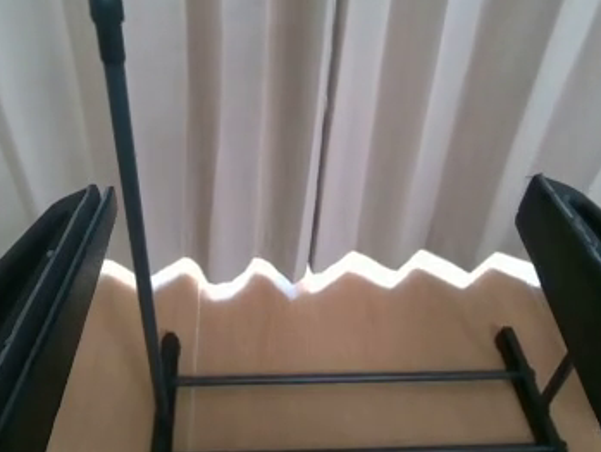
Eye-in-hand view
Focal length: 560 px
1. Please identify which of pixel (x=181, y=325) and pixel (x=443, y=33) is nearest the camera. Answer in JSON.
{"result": "pixel (x=443, y=33)"}
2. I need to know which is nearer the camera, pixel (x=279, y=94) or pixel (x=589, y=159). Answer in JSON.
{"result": "pixel (x=279, y=94)"}
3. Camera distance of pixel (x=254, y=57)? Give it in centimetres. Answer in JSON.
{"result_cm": 103.8}
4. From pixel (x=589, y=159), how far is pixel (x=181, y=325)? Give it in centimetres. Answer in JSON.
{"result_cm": 98.9}
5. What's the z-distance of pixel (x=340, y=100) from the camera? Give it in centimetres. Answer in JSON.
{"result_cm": 105.9}
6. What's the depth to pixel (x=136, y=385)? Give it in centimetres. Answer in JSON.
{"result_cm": 116.6}
